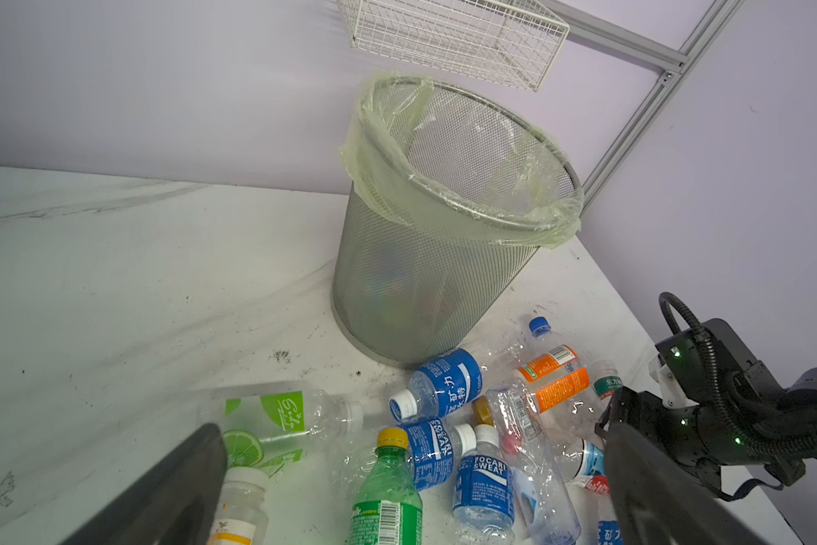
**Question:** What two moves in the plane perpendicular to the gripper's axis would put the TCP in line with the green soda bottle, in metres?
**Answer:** left: 0.024 m; down: 0.241 m

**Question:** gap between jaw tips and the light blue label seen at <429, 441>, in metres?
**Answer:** 0.343 m

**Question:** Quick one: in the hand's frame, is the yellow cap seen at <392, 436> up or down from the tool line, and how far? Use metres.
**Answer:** down: 0.241 m

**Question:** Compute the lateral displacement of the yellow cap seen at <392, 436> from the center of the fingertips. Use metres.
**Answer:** left: 0.022 m

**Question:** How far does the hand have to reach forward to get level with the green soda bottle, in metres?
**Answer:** 0.112 m

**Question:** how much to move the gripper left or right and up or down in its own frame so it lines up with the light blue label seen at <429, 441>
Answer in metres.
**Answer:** right: 0.015 m; down: 0.277 m

